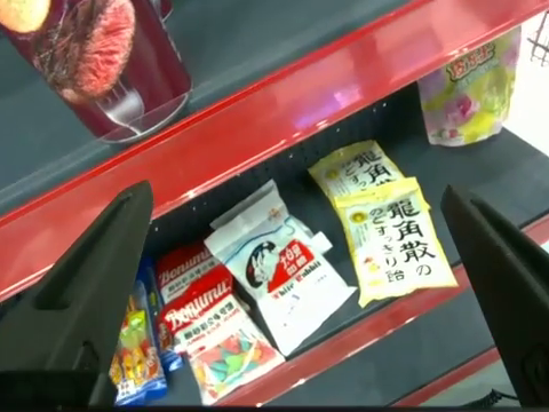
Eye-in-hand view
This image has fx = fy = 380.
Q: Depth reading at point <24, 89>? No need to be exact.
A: 287 millimeters
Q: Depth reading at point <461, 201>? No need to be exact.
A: 112 millimeters
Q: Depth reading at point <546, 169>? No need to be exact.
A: 570 millimeters
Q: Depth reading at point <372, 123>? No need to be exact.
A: 677 millimeters
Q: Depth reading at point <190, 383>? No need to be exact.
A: 517 millimeters
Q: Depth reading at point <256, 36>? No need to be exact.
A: 220 millimeters
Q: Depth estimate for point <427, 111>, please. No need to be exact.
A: 617 millimeters
